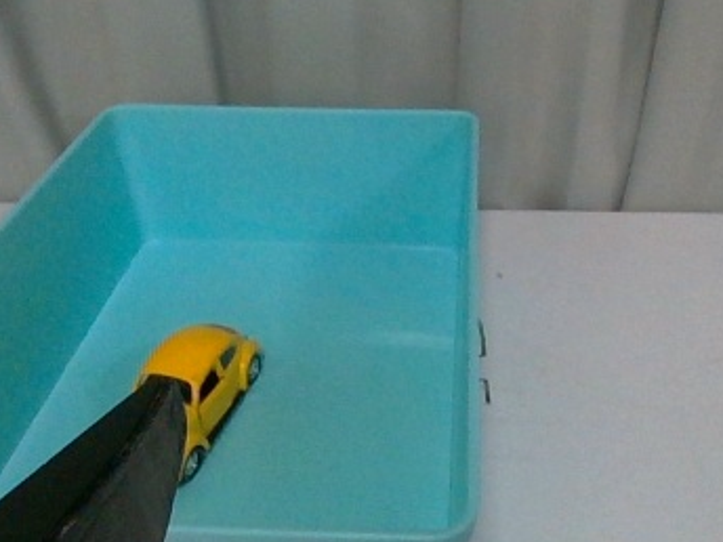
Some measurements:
Estimate depth: the point at [164, 238]. (Unit: inches) Tell me briefly. I'd estimate 23.2 inches.
How far away does the point at [665, 362] sit from the point where this was shot (inches)? Tell me briefly. It's 18.9 inches away.
I want to know how far the point at [284, 421] is from the camera. (Unit: inches) Tell me briefly. The depth is 17.5 inches.
What's the distance to the point at [650, 461] from the camera position (inches)? Tell me briefly. Roughly 16.4 inches.
Measure the straight-line distance from the point at [673, 116] to the point at [286, 425]. (Unit: inches) Tell me briefly. I'd say 12.8 inches.
Estimate the true distance between the point at [284, 421] and the point at [164, 238]. (Unit: inches) Tell me briefly. I get 7.9 inches.
Could you estimate how much farther the point at [673, 116] is from the camera than the point at [286, 425] (inches)? Tell me briefly. Something like 4.1 inches.
